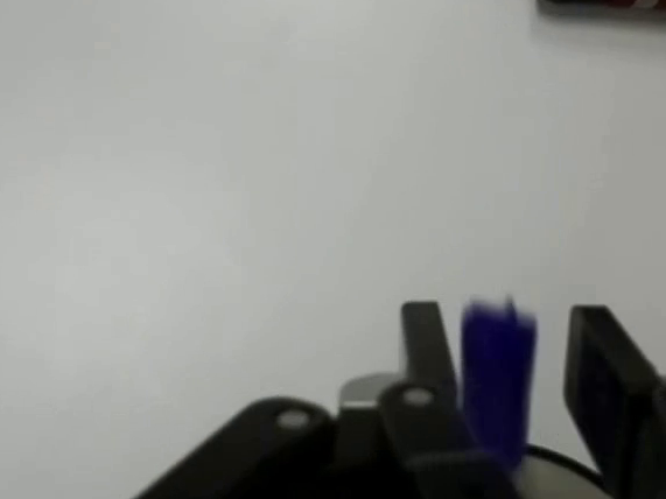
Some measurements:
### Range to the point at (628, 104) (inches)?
13.8 inches from the camera.

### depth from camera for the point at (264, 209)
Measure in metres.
It's roughly 0.315 metres from the lens.

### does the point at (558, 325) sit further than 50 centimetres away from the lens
no

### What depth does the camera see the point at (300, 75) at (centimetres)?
That's 33.5 centimetres.

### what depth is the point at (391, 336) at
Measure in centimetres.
Looks like 30.6 centimetres.

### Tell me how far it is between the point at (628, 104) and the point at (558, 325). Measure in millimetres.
Around 102 millimetres.

